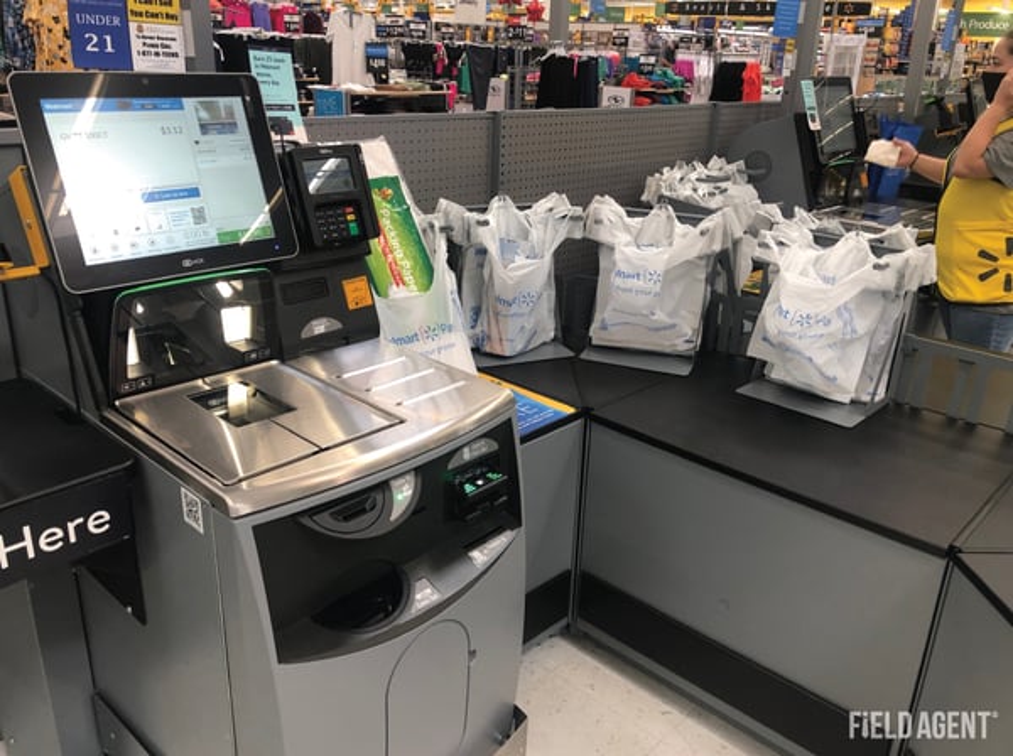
Q1. As seen in the photo, which lies farther from the camera: pixel column 551, row 510 or the card reader terminal?
a. the card reader terminal
b. pixel column 551, row 510
A1. b.

Q2. Less than 3 meters between the lens and the touchscreen monitor near column 151, row 174?
a. Yes
b. No
A2. a.

Q3. Of pixel column 726, row 576 and pixel column 348, row 534, which one is farther from the camera?
a. pixel column 348, row 534
b. pixel column 726, row 576
A3. b.

Q4. What's the camera's distance to the white plastic bag near column 426, row 302?
a. 2.06 meters
b. 3.22 meters
A4. a.

Q5. What is the depth value of pixel column 395, row 218?
a. 2.04 meters
b. 4.54 meters
c. 1.37 meters
d. 3.04 meters
A5. a.

Q6. how far is the touchscreen monitor near column 151, row 174 from the card reader terminal near column 330, row 198 in real life
a. 0.28 meters
b. 0.15 meters
A6. a.

